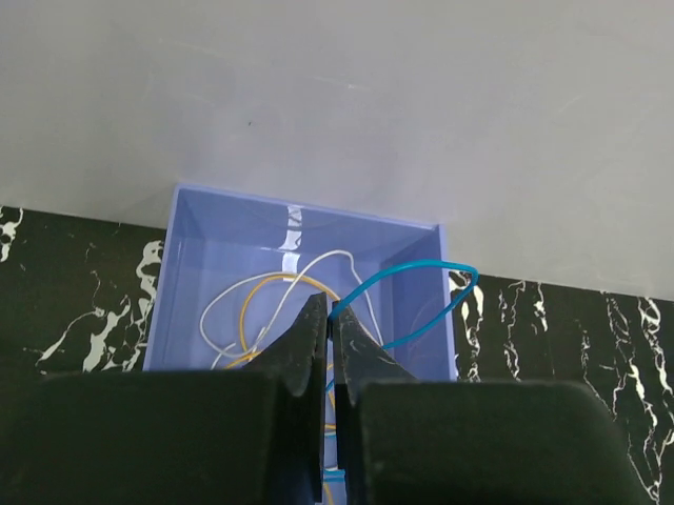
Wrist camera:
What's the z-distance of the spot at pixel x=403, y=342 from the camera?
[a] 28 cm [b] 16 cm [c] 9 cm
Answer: a
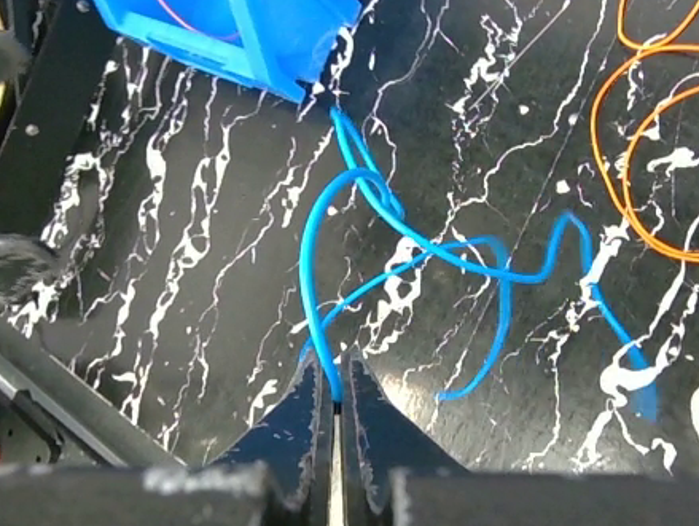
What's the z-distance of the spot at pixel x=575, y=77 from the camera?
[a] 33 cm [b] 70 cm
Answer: a
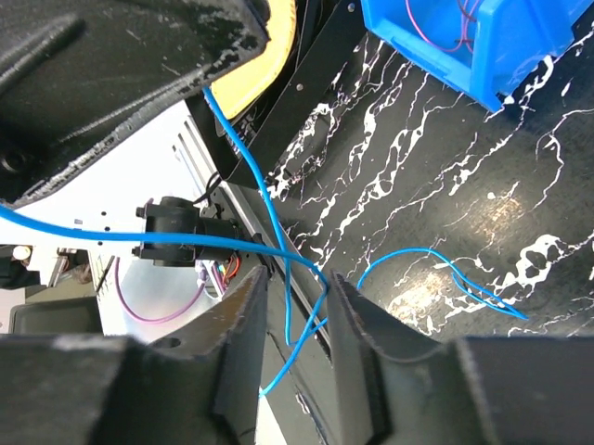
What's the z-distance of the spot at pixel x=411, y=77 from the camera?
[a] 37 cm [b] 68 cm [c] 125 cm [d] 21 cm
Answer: a
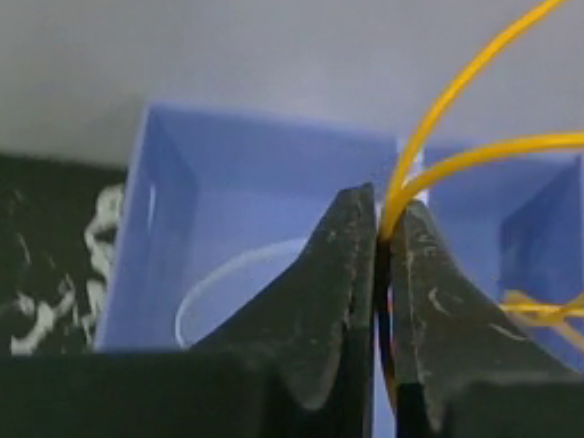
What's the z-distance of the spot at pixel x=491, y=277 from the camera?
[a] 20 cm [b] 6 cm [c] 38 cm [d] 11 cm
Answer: d
